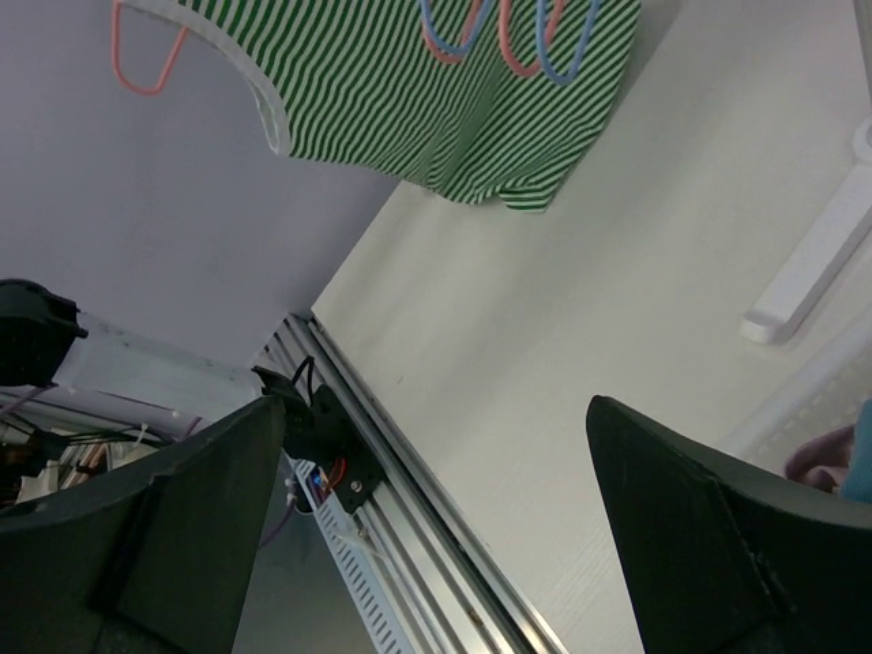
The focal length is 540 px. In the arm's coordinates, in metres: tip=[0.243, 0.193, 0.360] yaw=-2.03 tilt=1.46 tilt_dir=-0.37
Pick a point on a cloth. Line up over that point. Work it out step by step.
Cloth: at (344, 75)
Where the gripper would land: (742, 558)
Gap right in the picture ≈ -0.138 m
Gap up in the picture ≈ 0.359 m
Picture right, in the arm's axes = (cos(yaw), sin(yaw)) = (cos(-2.03), sin(-2.03)) = (-0.443, -0.896)
Picture up, in the arm's axes = (-sin(yaw), cos(yaw)) = (0.896, -0.443)
Move = gap right × picture right + gap up × picture up = -0.138 × (-0.443, -0.896) + 0.359 × (0.896, -0.443) = (0.383, -0.035) m
Target = tip + move = (0.243, 0.193) + (0.383, -0.035) = (0.626, 0.158) m
Length of the move = √(0.383² + (-0.035)²) = 0.385 m
Already lined up (within 0.02 m)? 0.385 ≥ 0.02, so no
